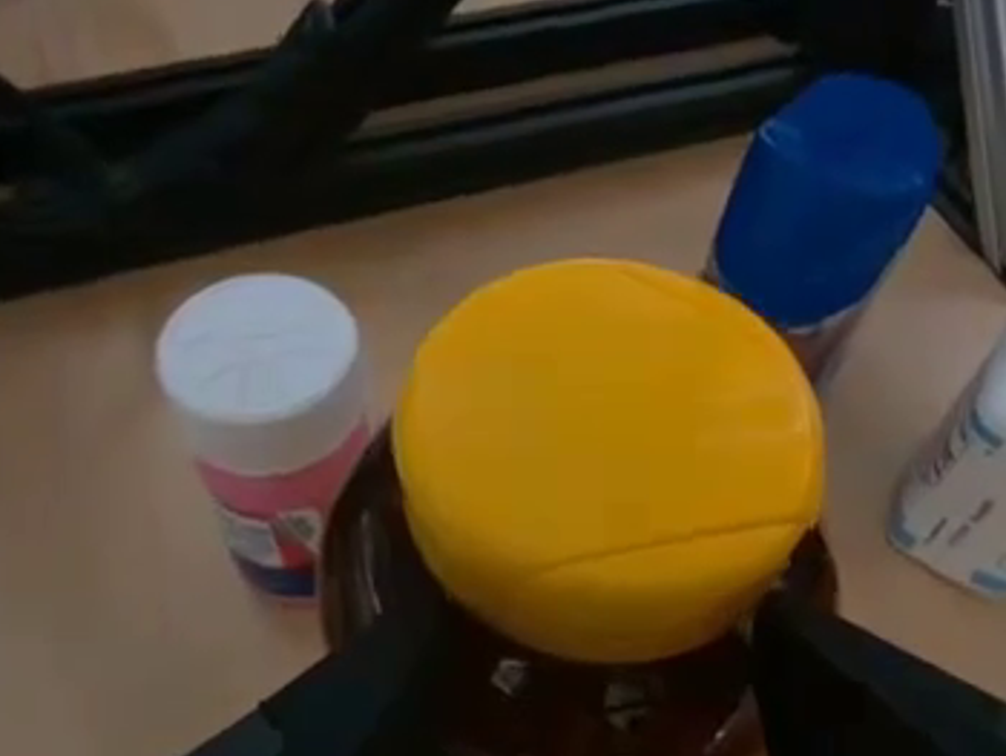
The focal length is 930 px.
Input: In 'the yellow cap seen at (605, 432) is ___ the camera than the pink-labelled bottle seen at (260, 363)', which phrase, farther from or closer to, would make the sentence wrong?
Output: farther from
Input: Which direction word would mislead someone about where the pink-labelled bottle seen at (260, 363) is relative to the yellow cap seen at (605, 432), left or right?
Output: right
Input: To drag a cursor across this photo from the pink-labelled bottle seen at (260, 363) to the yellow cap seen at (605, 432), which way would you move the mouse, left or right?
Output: right
